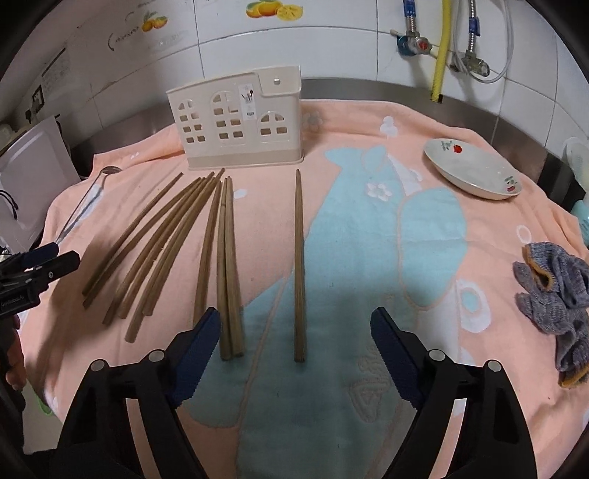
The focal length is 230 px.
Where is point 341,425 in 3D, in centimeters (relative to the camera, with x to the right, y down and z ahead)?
(2.9, 10.5, 10.5)

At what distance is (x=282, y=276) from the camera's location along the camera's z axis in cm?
18.3

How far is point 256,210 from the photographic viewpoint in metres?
0.243

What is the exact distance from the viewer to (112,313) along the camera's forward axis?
0.527 ft

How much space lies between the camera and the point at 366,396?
0.380ft

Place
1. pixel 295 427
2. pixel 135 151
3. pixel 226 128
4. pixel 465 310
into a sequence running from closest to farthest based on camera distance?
pixel 295 427 < pixel 465 310 < pixel 226 128 < pixel 135 151

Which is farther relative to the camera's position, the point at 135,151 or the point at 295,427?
the point at 135,151

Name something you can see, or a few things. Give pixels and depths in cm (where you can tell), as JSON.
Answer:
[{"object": "single chopstick", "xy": [299, 265], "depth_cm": 18.7}, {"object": "cream house-shaped utensil holder", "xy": [235, 122], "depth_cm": 26.5}, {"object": "grey cloth", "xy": [555, 294]}, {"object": "metal slotted spoon", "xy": [111, 170], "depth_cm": 34.2}]

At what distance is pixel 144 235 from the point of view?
231 millimetres

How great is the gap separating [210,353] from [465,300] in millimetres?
194

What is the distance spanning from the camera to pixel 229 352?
0.140m

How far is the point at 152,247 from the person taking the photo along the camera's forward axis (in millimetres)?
213

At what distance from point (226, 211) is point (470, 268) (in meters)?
0.261

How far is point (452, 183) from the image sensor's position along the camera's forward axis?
26.8 cm

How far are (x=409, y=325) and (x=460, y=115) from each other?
1.478 ft

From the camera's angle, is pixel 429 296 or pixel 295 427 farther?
pixel 429 296

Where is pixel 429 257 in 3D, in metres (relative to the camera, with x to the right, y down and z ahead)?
(0.125, 0.006, 0.184)

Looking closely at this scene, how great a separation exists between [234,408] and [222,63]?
0.499m
